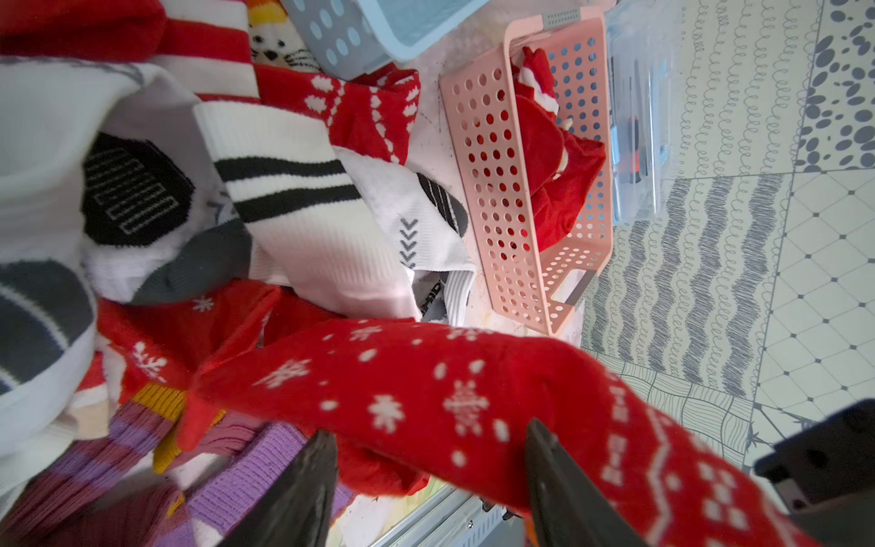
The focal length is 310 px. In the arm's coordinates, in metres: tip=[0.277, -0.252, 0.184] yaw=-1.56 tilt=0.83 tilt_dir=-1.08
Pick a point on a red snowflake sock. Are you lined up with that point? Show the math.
Red snowflake sock: pixel (435, 394)
Where the gripper would land if lowered vertically: (431, 439)
Offset right in the image ≈ 0.006 m
Offset up in the image ≈ 0.010 m
Image right, in the arm's axes = (cos(yaw), sin(yaw)) = (cos(-1.56), sin(-1.56)) = (0.011, -1.000)
Image up, in the arm's axes = (-sin(yaw), cos(yaw)) = (1.000, 0.011)
Move = offset right * image right + offset up * image up = 0.006 * (0.011, -1.000) + 0.010 * (1.000, 0.011) = (0.010, -0.006) m
New position = tip + move = (0.277, -0.252) + (0.010, -0.006) = (0.287, -0.258) m
Length of the move = sqrt(0.010^2 + (-0.006)^2) = 0.012 m
Lined up (within 0.02 m)? 0.012 < 0.02, so yes
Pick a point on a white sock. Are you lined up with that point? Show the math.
White sock: pixel (302, 209)
Where the gripper would land if lowered vertically: (431, 439)
Offset right in the image ≈ 0.001 m
Offset up in the image ≈ 0.070 m
Image right, in the arm's axes = (cos(yaw), sin(yaw)) = (cos(-1.56), sin(-1.56)) = (0.011, -1.000)
Image up, in the arm's axes = (-sin(yaw), cos(yaw)) = (1.000, 0.011)
Move = offset right * image right + offset up * image up = 0.001 * (0.011, -1.000) + 0.070 * (1.000, 0.011) = (0.070, 0.000) m
New position = tip + move = (0.277, -0.252) + (0.070, 0.000) = (0.347, -0.252) m
Length of the move = sqrt(0.070^2 + 0.000^2) = 0.070 m
Lined up (within 0.02 m)? 0.070 >= 0.02, so no
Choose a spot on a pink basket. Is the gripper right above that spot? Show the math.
Pink basket: pixel (524, 272)
Where the gripper would land if lowered vertically: (431, 439)
Offset right in the image ≈ 0.235 m
Offset up in the image ≈ 0.015 m
Image right, in the arm's axes = (cos(yaw), sin(yaw)) = (cos(-1.56), sin(-1.56)) = (0.011, -1.000)
Image up, in the arm's axes = (-sin(yaw), cos(yaw)) = (1.000, 0.011)
Move = offset right * image right + offset up * image up = 0.235 * (0.011, -1.000) + 0.015 * (1.000, 0.011) = (0.018, -0.235) m
New position = tip + move = (0.277, -0.252) + (0.018, -0.235) = (0.295, -0.487) m
Length of the move = sqrt(0.018^2 + (-0.235)^2) = 0.236 m
Lined up (within 0.02 m)? 0.236 >= 0.02, so no
